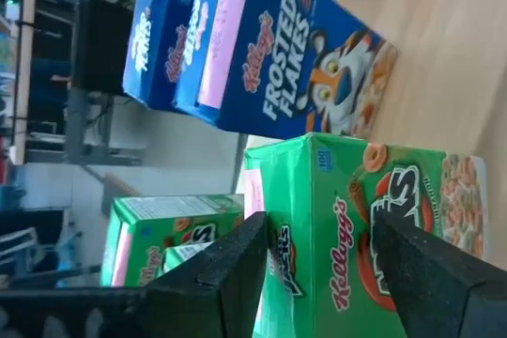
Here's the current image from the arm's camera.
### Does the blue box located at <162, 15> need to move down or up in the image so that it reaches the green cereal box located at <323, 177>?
down

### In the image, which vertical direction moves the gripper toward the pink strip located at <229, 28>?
up

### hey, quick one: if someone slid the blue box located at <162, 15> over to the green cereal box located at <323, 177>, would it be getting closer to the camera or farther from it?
closer

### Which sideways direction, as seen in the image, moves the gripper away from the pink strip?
right

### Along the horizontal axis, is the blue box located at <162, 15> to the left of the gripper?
yes

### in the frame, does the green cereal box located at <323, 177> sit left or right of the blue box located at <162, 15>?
right

